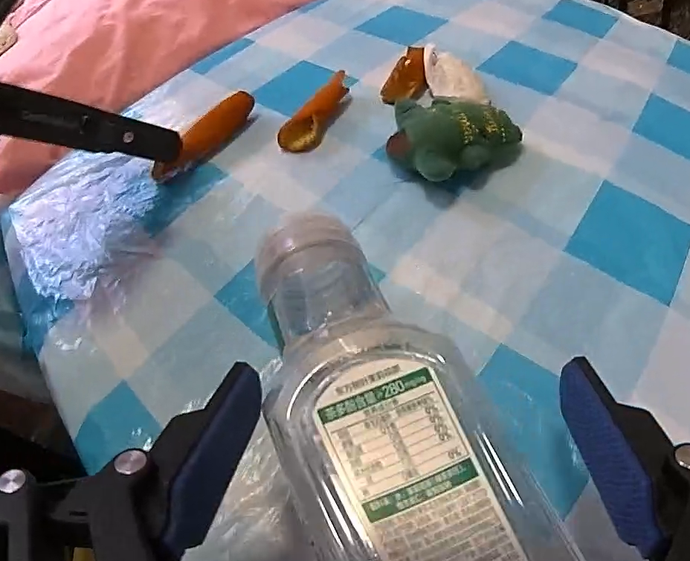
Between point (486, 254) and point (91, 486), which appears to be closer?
point (91, 486)

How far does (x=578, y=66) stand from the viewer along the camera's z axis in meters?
0.264

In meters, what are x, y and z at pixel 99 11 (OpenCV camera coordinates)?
(-0.268, -0.268, 0.367)

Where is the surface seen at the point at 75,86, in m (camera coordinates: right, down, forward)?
(-0.223, -0.148, 0.299)

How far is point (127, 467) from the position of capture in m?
0.078

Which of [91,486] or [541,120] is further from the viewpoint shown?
[541,120]

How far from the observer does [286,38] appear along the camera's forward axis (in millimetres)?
328

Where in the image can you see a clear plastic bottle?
[396,457]

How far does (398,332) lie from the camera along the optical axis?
119 millimetres

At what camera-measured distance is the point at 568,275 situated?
178 mm

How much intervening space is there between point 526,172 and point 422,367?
0.148 meters

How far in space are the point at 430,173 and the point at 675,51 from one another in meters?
0.266

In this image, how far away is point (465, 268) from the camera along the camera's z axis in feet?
0.621

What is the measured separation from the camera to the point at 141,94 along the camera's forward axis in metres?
0.316

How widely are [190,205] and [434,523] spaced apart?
0.657ft

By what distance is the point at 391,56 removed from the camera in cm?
29.3

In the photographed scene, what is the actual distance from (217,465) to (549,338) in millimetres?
130

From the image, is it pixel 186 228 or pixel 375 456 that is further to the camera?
pixel 186 228
